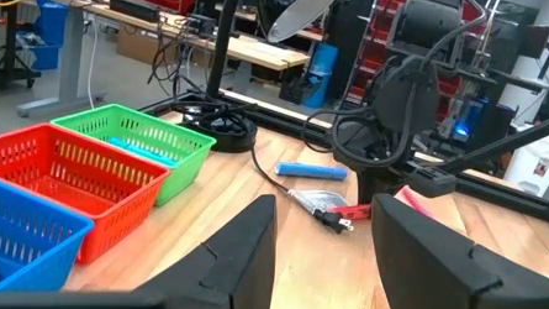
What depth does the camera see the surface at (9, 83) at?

Roughly 2929 mm from the viewpoint.

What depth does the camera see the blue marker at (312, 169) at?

Roughly 611 mm from the viewpoint.

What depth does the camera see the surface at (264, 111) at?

Roughly 828 mm from the viewpoint.

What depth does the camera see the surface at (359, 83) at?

Roughly 4613 mm from the viewpoint.

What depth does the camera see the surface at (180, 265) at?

Roughly 68 mm from the viewpoint.

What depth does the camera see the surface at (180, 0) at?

Roughly 4703 mm from the viewpoint.

